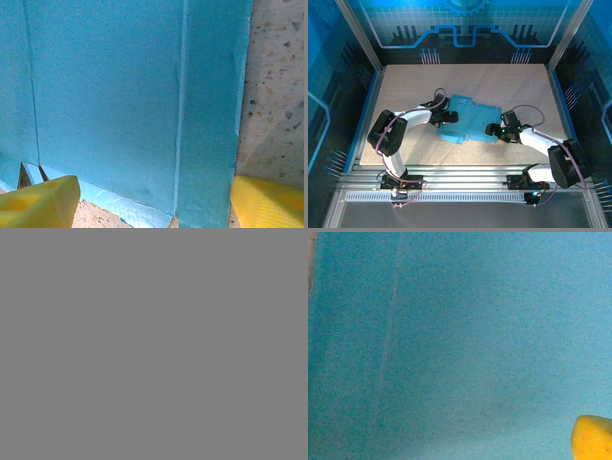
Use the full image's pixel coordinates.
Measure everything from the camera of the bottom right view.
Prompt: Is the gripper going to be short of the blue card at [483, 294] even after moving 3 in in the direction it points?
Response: no

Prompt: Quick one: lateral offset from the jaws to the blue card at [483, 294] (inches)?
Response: 0.8 in to the right

